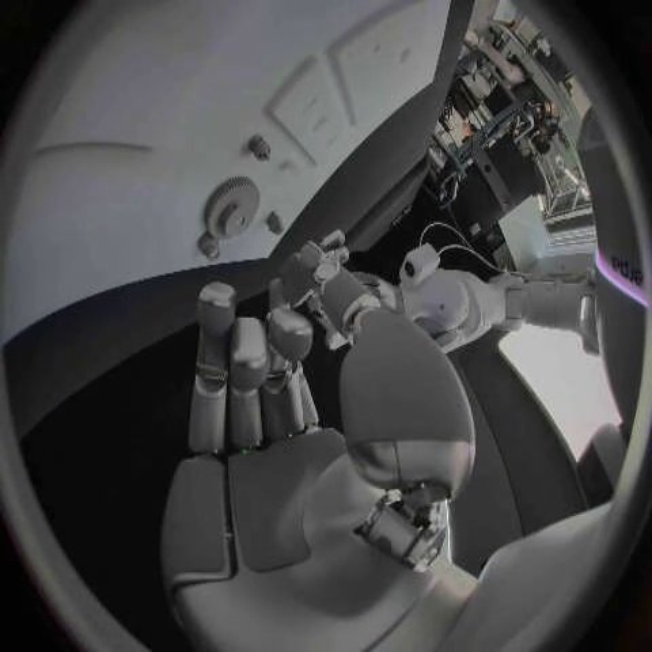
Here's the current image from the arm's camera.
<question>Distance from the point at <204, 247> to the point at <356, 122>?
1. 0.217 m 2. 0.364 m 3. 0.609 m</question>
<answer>1</answer>
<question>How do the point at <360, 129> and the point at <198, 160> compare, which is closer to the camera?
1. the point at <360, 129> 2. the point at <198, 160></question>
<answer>2</answer>
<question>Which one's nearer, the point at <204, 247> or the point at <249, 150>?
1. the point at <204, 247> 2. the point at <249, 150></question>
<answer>2</answer>
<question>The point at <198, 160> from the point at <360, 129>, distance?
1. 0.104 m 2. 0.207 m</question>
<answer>2</answer>
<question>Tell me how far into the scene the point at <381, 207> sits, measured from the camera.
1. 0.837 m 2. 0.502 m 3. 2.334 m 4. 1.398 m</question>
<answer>1</answer>
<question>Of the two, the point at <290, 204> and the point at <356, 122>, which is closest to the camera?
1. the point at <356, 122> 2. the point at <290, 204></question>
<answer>1</answer>
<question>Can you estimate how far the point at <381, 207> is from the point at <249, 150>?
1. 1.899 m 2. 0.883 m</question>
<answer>2</answer>
